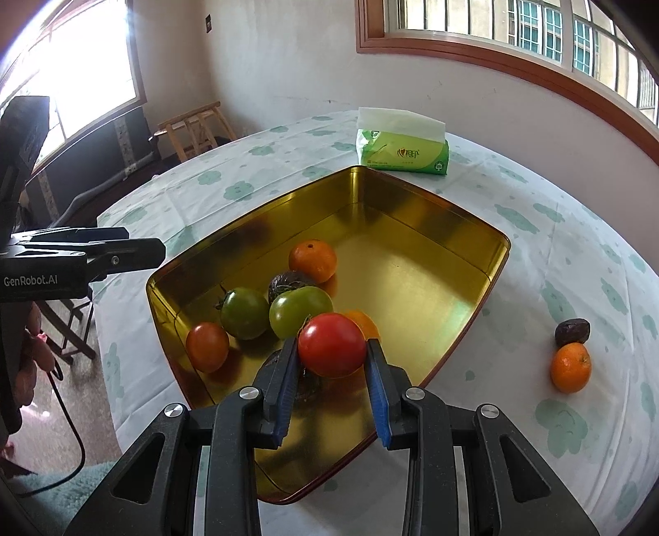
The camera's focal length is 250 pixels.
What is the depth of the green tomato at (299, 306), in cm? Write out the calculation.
Real span ≈ 3.6 cm
Endpoints: (271, 326), (323, 291)
Span in the image = √((323 - 271)² + (326 - 291)²) = 63 px
Depth = focal length · real span / span in the image = 250 · 3.6 / 63 = 14.3 cm
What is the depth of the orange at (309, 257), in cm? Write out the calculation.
Real span ≈ 3.7 cm
Endpoints: (292, 248), (335, 270)
Span in the image = √((335 - 292)² + (270 - 248)²) = 48 px
Depth = focal length · real span / span in the image = 250 · 3.7 / 48 = 19.3 cm
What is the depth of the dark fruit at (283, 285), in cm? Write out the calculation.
Real span ≈ 2.9 cm
Endpoints: (268, 292), (306, 275)
Span in the image = √((306 - 268)² + (292 - 275)²) = 42 px
Depth = focal length · real span / span in the image = 250 · 2.9 / 42 = 17.3 cm
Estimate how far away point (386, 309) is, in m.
0.189
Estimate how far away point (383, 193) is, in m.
0.247
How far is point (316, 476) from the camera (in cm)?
11.4
